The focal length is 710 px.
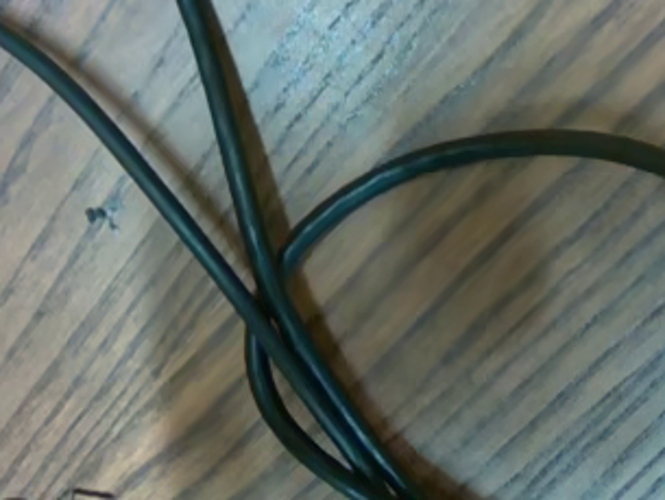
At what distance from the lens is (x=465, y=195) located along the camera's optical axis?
5.36 inches

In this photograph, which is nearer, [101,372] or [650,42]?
[650,42]

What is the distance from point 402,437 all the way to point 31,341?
81mm

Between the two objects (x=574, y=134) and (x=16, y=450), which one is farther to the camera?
(x=16, y=450)

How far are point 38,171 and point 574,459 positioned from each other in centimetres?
12.4

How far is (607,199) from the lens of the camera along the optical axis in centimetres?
13.2

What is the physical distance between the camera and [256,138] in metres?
0.141

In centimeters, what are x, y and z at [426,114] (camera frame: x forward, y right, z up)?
(13.4, 1.8, 2.6)

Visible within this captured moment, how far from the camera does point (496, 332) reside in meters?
0.140

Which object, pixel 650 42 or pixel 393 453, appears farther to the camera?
pixel 393 453

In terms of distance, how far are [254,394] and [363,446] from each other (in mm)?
25

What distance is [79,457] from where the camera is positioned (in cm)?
16.0

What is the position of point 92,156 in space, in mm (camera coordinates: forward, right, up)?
(146, -47, 18)

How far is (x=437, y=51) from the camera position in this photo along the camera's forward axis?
0.433 feet

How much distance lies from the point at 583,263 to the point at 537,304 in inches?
0.48

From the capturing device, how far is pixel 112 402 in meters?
0.156

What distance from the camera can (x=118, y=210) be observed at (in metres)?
0.148

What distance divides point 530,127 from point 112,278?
8.9 cm

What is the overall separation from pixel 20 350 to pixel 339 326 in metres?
0.068

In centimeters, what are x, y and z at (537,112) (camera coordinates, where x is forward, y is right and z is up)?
(13.1, 3.9, 2.6)

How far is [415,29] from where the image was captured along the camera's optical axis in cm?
13.2
